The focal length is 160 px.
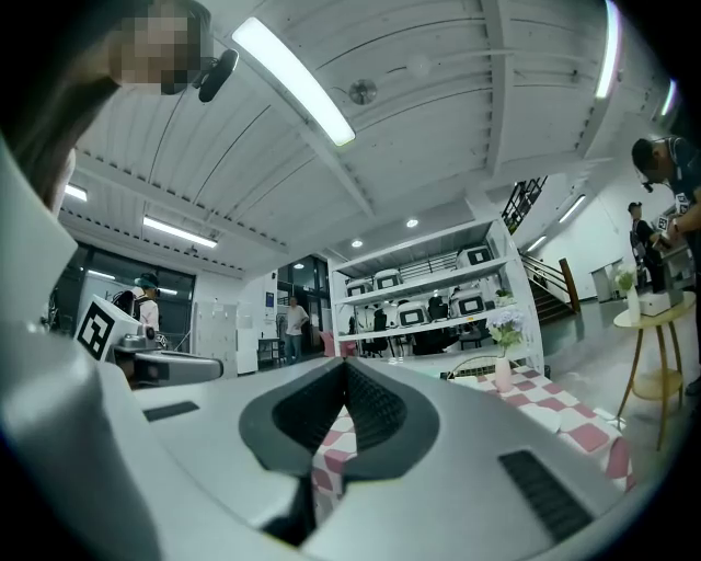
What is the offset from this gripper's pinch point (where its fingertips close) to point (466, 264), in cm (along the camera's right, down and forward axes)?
(112.2, -17.6, 127.4)

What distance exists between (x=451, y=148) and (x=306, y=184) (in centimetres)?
191.9

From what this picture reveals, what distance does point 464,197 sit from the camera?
1970mm

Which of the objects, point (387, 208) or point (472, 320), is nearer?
point (472, 320)

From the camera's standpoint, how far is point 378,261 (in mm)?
1956

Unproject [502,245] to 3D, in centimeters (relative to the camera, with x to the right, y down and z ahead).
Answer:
(174.1, -35.9, 146.5)

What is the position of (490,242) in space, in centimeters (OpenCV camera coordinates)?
(169.4, -41.8, 160.8)

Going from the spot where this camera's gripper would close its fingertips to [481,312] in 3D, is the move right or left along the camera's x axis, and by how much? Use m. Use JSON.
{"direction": "right", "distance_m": 1.120}

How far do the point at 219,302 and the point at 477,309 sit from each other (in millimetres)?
4579

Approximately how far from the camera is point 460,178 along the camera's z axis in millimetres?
1913

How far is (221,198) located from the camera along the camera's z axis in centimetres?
187.5

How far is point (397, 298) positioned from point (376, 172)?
5.515ft

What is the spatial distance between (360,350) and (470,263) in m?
1.693

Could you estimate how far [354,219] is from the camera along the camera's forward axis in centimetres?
272.8

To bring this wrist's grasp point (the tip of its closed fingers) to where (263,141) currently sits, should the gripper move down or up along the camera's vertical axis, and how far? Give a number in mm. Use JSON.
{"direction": "up", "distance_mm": 1466}

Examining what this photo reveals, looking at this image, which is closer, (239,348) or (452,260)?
(239,348)

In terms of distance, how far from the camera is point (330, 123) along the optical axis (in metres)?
1.000

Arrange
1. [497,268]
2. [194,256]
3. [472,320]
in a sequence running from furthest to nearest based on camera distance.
[194,256] > [497,268] > [472,320]

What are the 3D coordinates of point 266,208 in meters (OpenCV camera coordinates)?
(-1.247, -1.049, 2.270)

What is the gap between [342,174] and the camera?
1675 mm

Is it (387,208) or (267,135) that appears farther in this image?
(387,208)

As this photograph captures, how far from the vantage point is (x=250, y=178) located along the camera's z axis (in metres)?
1.699

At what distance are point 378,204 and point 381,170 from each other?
0.650 m

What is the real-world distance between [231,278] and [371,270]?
388.2cm

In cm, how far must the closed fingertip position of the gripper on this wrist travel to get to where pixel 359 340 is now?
221.9

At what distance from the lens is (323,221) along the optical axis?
9.156ft

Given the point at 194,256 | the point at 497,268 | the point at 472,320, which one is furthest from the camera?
the point at 194,256
